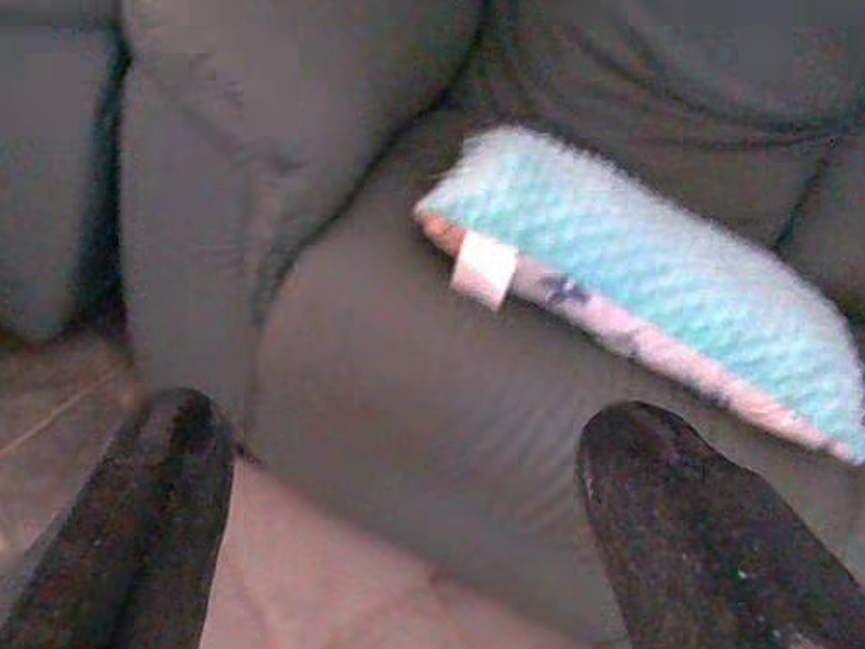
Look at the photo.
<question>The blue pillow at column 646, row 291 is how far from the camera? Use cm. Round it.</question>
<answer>55</answer>
